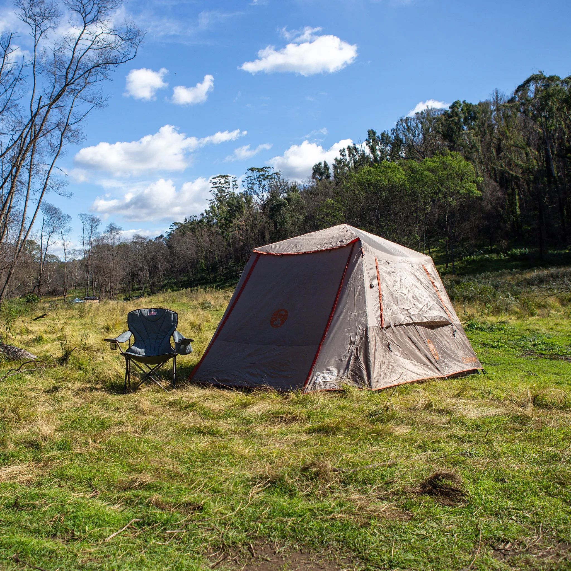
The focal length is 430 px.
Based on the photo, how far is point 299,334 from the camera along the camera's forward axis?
5.43 metres

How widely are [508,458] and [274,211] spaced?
1379 inches

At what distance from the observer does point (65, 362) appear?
664 cm

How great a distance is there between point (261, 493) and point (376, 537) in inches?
29.9

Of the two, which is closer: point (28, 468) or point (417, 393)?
point (28, 468)

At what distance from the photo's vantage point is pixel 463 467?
2.84 m

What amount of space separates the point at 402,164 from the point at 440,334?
25.4m

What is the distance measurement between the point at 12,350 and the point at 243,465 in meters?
5.61

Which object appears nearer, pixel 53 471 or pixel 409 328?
pixel 53 471

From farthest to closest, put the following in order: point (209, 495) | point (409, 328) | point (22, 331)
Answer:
point (22, 331), point (409, 328), point (209, 495)

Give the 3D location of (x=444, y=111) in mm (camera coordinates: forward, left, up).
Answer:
(39562, -14471, 15841)

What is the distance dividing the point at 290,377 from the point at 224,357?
3.50 feet

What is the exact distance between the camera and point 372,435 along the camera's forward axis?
3.51 metres

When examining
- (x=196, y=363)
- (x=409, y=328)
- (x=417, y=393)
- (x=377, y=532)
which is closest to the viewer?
(x=377, y=532)

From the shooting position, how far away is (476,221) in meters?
31.8

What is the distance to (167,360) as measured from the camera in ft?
20.5

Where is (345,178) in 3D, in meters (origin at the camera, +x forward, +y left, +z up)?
(34.88, -4.82, 8.62)

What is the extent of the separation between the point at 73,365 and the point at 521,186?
114 feet

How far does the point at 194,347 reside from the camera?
7.97m

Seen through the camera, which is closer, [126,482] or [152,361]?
[126,482]

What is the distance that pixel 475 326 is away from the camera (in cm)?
967

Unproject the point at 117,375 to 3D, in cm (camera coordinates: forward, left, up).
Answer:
(592, 228, -122)

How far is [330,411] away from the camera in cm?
427
